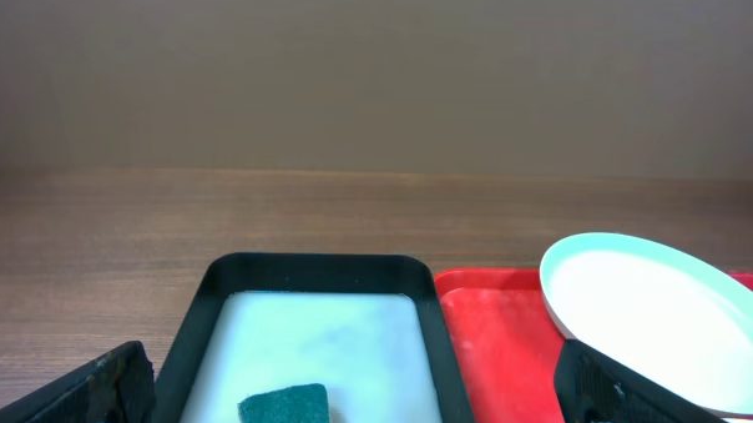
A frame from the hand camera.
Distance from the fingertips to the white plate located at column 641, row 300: 15.0 in.
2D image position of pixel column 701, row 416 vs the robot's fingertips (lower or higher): Lower.
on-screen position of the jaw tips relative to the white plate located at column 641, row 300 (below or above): Below.
